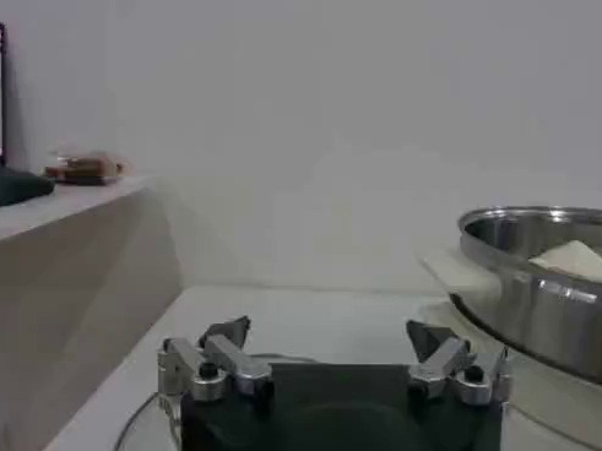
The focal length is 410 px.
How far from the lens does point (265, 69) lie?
0.687 meters

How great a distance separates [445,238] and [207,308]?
436mm

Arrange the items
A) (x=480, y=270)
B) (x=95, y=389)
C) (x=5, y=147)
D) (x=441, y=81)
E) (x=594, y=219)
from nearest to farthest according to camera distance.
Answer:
(x=480, y=270) → (x=594, y=219) → (x=441, y=81) → (x=5, y=147) → (x=95, y=389)

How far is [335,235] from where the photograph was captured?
0.744 meters

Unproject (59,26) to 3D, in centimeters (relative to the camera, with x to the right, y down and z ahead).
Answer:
(-41.6, -34.4, 70.3)

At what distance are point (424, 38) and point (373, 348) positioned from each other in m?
0.494

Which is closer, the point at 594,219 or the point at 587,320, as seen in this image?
the point at 587,320

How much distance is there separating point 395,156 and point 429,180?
7.5 cm

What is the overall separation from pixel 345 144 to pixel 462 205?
234 mm

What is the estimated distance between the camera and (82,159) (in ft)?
2.020

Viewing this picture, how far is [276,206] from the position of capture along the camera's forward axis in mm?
743

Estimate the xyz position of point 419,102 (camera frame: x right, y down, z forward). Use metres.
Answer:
(0.200, -0.207, 0.674)

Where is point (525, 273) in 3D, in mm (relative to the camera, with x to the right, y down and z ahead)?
(174, 37, 307)

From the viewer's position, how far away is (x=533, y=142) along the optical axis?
0.670m

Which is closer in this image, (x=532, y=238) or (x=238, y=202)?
(x=532, y=238)

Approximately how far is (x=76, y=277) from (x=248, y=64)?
53.9 centimetres

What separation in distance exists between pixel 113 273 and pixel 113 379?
0.355 m

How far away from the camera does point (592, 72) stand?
63.2 cm

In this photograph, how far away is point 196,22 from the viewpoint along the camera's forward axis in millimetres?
679

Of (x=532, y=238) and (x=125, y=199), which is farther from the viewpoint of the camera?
(x=125, y=199)

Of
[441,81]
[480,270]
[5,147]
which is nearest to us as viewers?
[480,270]

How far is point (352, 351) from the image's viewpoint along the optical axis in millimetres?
574

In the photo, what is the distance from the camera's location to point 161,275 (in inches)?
31.49
